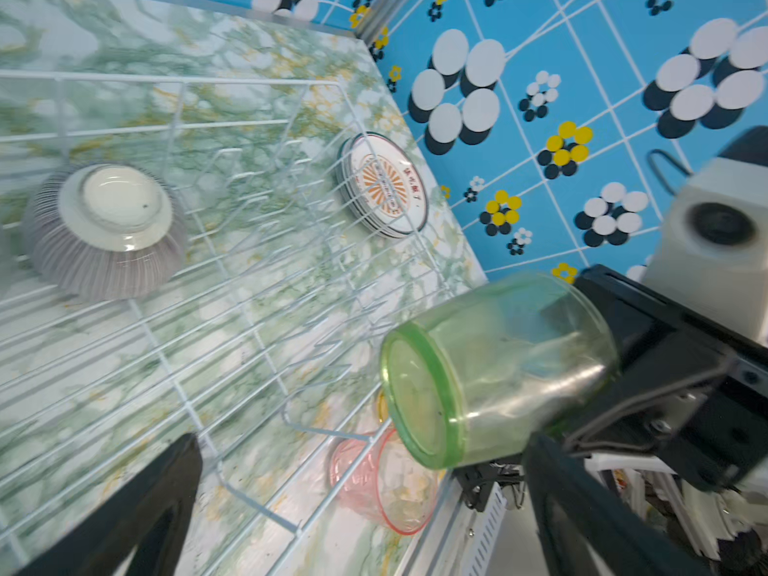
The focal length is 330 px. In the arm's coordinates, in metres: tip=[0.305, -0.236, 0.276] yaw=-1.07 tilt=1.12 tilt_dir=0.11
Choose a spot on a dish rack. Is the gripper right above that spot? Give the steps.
Dish rack: at (24, 409)
Going straight down, the gripper lands at: (158, 458)
Gap right in the picture ≈ -0.093 m
Gap up in the picture ≈ 0.028 m
Picture right, in the arm's axes = (cos(yaw), sin(yaw)) = (cos(-1.07), sin(-1.07)) = (0.480, -0.877)
Picture up, in the arm's axes = (-sin(yaw), cos(yaw)) = (0.877, 0.480)
Move = gap right · picture right + gap up · picture up = -0.093 · (0.480, -0.877) + 0.028 · (0.877, 0.480) = (-0.020, 0.095) m
Target = tip + move = (0.305, -0.236) + (-0.020, 0.095) = (0.285, -0.141) m
Distance to move = √((-0.020)² + 0.095²) = 0.097 m
Lined up (within 0.02 m)? 0.097 ≥ 0.02, so no
